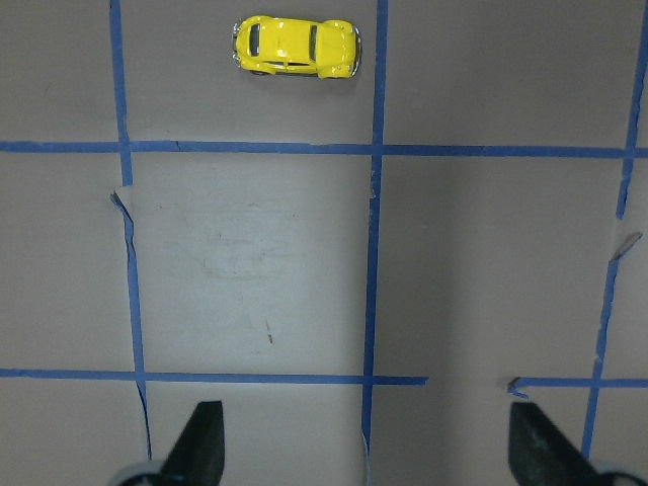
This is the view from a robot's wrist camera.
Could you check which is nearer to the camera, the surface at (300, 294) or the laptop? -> I can't find the laptop in this picture.
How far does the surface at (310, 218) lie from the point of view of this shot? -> 0.464 m
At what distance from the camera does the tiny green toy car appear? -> I can't see the tiny green toy car here.
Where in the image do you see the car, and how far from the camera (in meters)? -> (296, 48), 0.402 m
